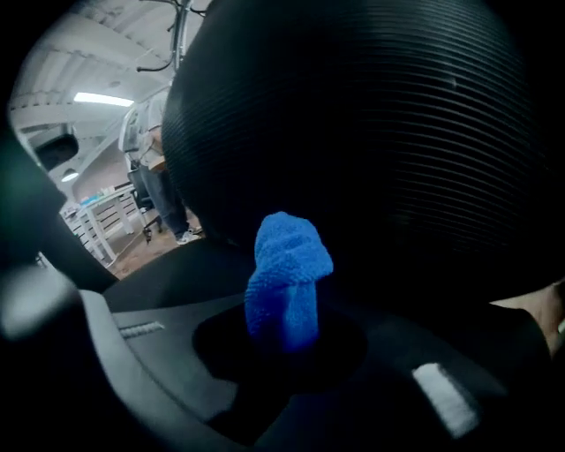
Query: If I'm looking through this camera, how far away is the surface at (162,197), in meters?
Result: Its depth is about 0.905m.
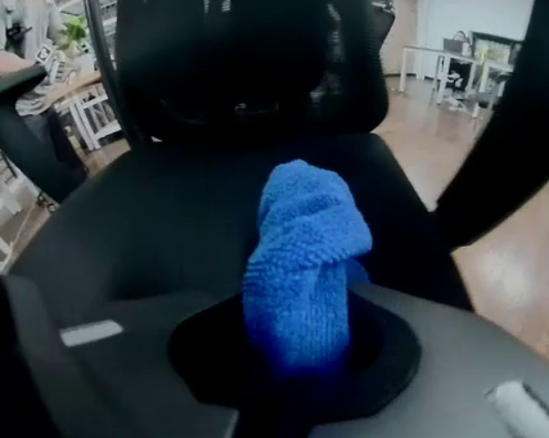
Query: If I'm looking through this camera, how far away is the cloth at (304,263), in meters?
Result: Its depth is about 0.073m.
